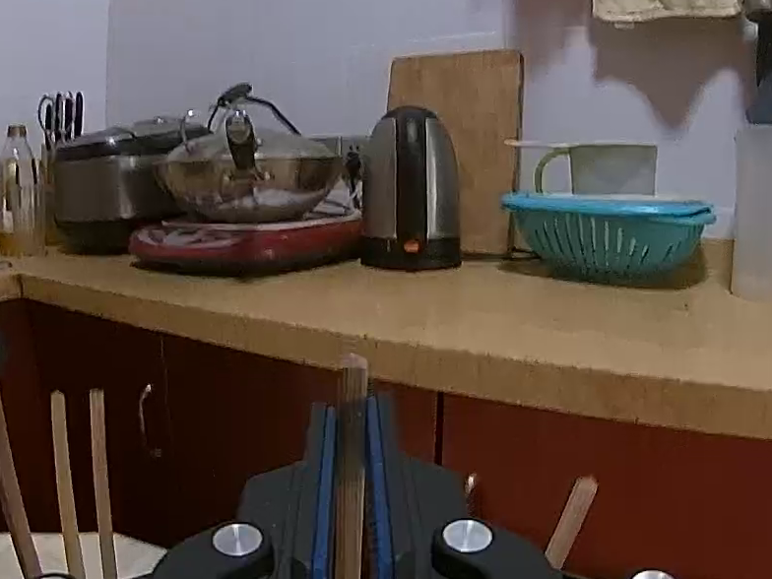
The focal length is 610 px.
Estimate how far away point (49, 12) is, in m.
1.417
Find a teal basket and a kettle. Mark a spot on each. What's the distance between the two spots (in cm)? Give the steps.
Teal basket: at (597, 239), depth: about 70.4 cm
Kettle: at (411, 163), depth: about 80.9 cm
Offset across the image: about 24.7 cm
Depth offset = 80.9 - 70.4 = 10.5 cm
Straight-line distance = sqrt(offset across the image^2 + depth offset^2) = sqrt(24.7^2 + 10.5^2) = 26.8 cm
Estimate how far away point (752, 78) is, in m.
0.766
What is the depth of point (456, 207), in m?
0.860
